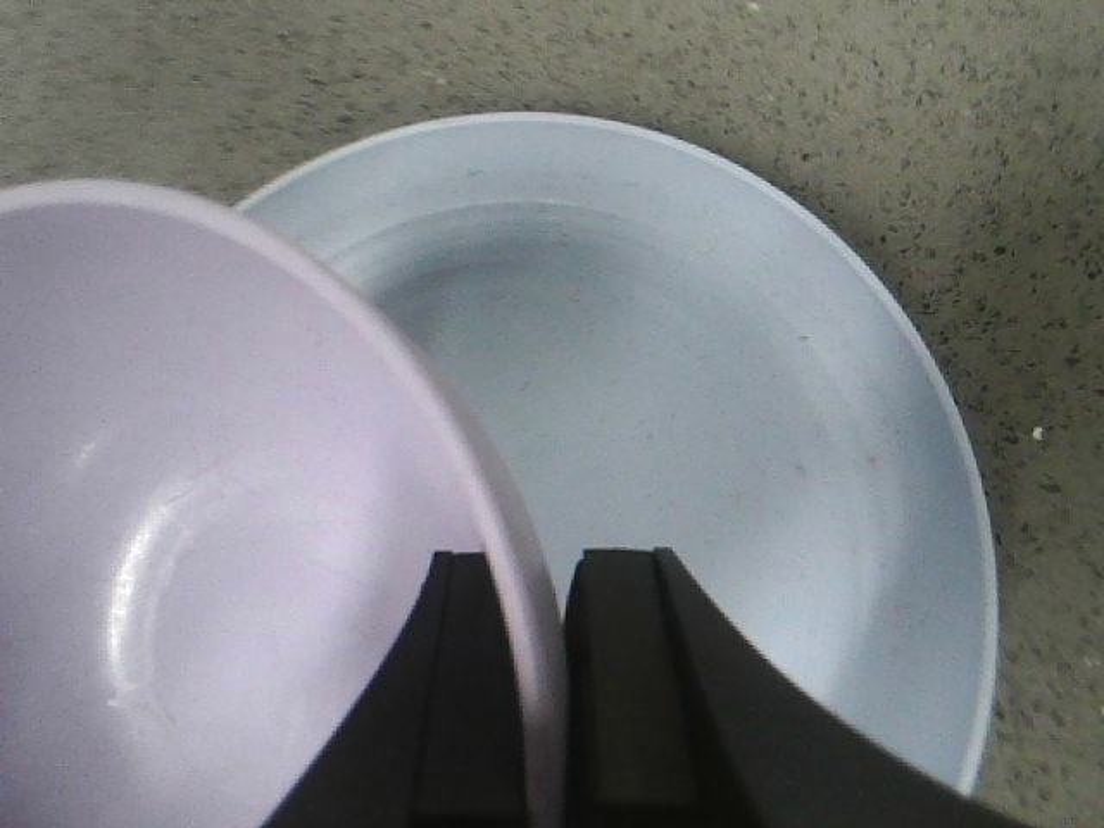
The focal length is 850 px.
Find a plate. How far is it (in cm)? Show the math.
Position in the image: (692, 375)
Endpoints: (456, 119), (979, 756)
Size in pixels = √((979 − 456)² + (756 − 119)²) = 824 px
True size ≈ 18.9 cm
Depth = focal length × true size / size in pixels = 850 × 18.9 / 824 = 19.5 cm
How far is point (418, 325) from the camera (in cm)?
22.8
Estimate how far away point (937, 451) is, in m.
0.192
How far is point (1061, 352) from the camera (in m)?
0.218
